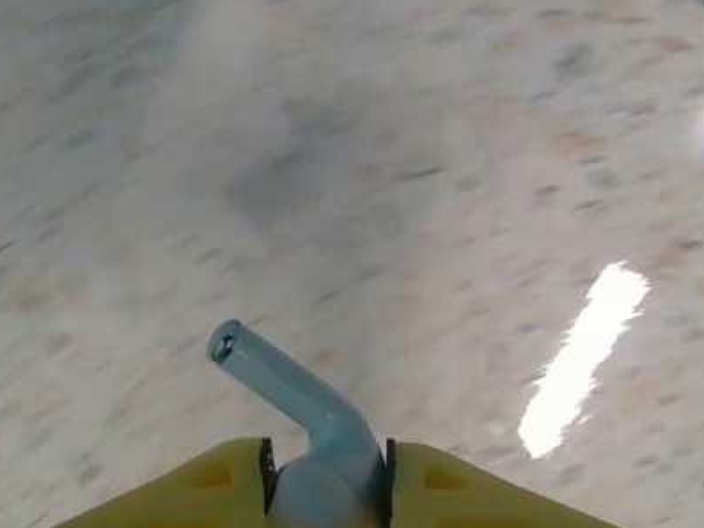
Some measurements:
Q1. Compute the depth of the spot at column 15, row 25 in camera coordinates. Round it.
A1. 12 cm

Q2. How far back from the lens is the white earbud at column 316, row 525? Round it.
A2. 8 cm

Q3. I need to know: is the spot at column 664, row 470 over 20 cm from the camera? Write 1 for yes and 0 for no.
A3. 0

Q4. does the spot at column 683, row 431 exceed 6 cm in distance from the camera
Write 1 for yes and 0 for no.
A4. 1

